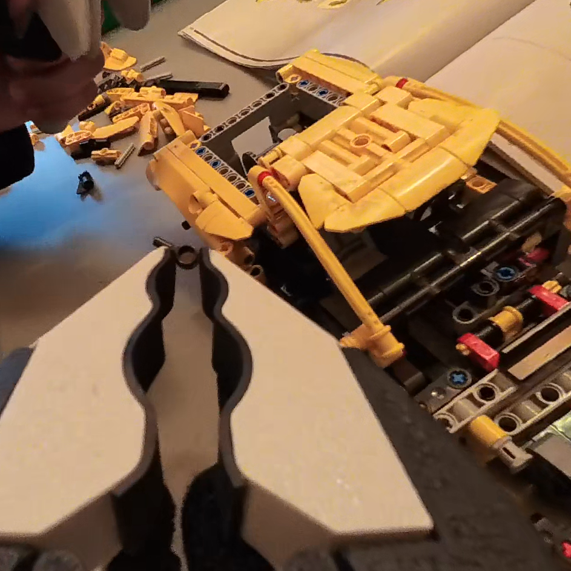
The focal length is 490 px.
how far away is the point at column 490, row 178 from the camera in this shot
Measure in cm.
Close to 22.2cm.
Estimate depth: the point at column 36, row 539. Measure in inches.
That's 2.2in.
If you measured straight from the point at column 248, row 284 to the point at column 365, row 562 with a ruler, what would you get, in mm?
It's about 66mm.
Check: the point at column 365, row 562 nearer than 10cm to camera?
Yes.
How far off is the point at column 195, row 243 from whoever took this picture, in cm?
Its depth is about 27.2cm.
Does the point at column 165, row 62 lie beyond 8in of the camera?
Yes.
